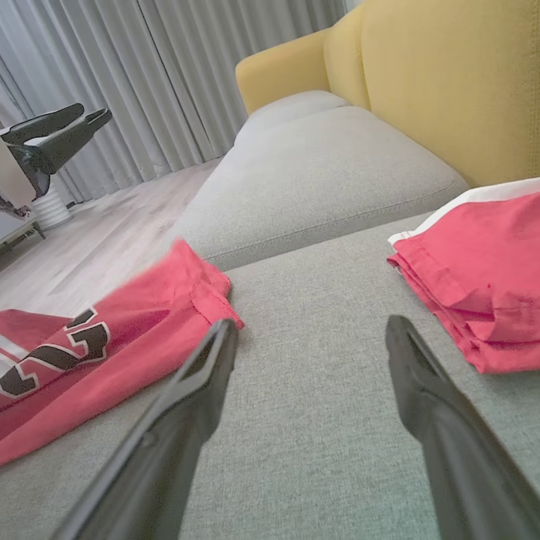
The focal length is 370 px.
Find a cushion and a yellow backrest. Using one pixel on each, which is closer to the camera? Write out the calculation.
Cushion: pixel (324, 178), depth ~ 63.0 cm
Yellow backrest: pixel (537, 87), depth ~ 45.2 cm
Depths: 45.2 < 63.0
Answer: yellow backrest
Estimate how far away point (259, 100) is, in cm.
255.4
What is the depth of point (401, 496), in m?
0.155
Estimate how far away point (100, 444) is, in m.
0.224
